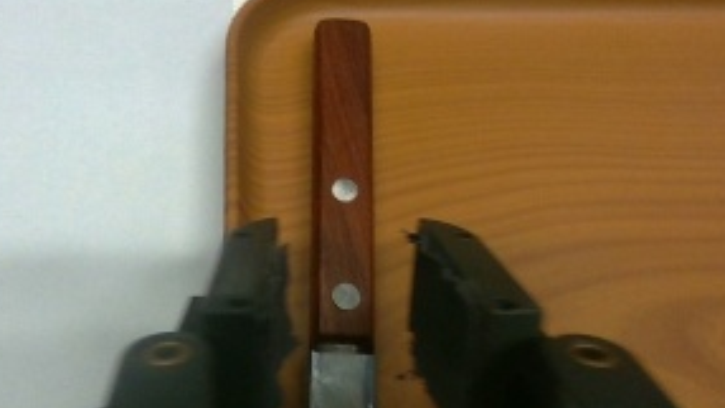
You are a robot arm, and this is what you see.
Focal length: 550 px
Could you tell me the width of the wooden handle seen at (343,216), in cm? about 1.3 cm
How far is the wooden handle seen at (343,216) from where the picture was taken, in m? about 0.127 m
